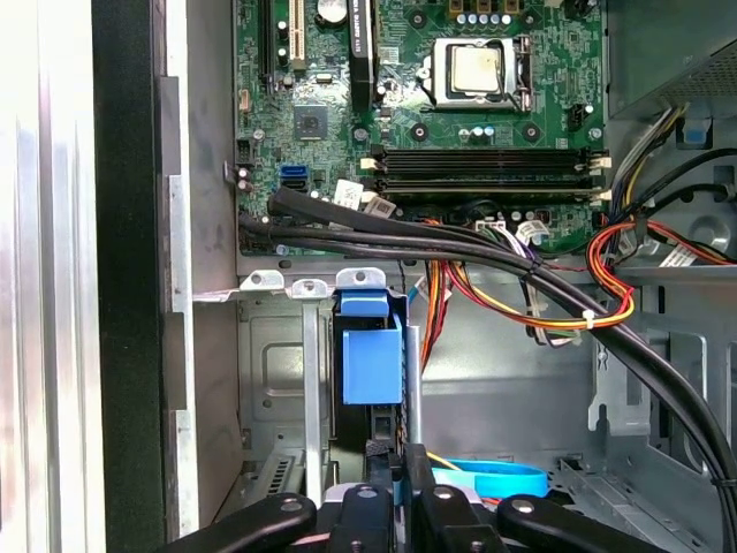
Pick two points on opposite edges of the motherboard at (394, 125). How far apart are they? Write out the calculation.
True size ≈ 24.3 cm
Edges: (236, 125), (602, 125)
Apparent size = 602 - 236 = 366 px
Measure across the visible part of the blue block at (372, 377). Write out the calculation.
True size ≈ 2.5 cm
Edges: (372, 331), (373, 404)
Apparent size = √((373 - 372)² + (404 - 331)²) = 73 px
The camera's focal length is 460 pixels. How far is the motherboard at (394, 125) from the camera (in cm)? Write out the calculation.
Depth = focal length × true size / apparent size = 460 × 24.3 / 366 = 30.5 cm
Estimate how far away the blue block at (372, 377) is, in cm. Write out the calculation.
Depth = focal length × true size / apparent size = 460 × 2.5 / 73 = 15.8 cm
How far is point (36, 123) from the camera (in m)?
0.31
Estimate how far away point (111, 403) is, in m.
0.14
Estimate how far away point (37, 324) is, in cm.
30.8
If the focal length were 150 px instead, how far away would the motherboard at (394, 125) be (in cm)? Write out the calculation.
Depth = focal length × true size / apparent size = 150 × 24.3 / 366 = 10.0 cm
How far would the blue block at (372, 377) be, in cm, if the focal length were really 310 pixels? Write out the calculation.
Depth = focal length × true size / apparent size = 310 × 2.5 / 73 = 10.6 cm
